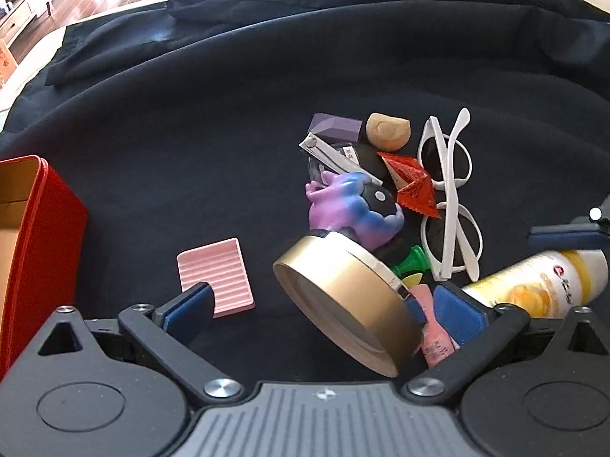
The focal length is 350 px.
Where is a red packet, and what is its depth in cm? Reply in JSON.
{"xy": [410, 182], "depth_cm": 21.8}
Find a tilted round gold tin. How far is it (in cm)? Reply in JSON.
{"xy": [348, 302], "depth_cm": 11.9}
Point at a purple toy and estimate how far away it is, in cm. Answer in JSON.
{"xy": [352, 209], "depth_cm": 16.7}
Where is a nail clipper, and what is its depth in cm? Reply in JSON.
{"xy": [328, 155], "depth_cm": 21.6}
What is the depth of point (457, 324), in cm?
10.8
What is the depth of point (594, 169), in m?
0.228
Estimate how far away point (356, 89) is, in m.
0.272
